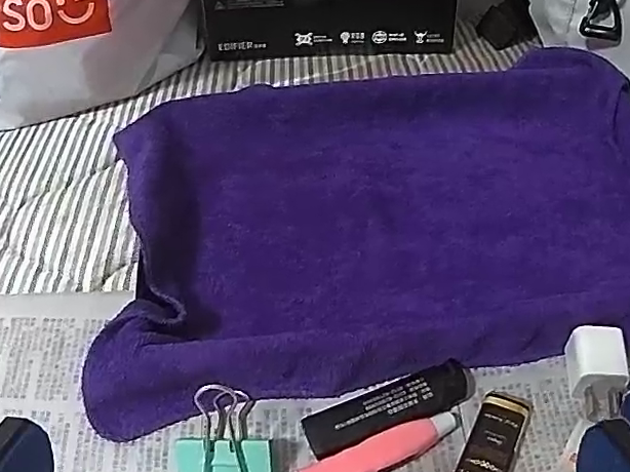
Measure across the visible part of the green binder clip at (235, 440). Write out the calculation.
Real size ≈ 3.9 cm
Endpoints: (176, 440), (267, 440)
Size in pixels = 267 - 176 = 91 px
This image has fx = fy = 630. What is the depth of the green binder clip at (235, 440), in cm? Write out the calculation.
Distance from the camera = focal length × real size / size in pixels = 630 × 3.9 / 91 = 27.0 cm
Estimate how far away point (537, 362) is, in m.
0.304
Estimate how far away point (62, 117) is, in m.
0.477
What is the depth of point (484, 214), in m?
0.372
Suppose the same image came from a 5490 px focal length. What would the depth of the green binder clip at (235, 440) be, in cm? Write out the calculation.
Distance from the camera = focal length × real size / size in pixels = 5490 × 3.9 / 91 = 235.3 cm
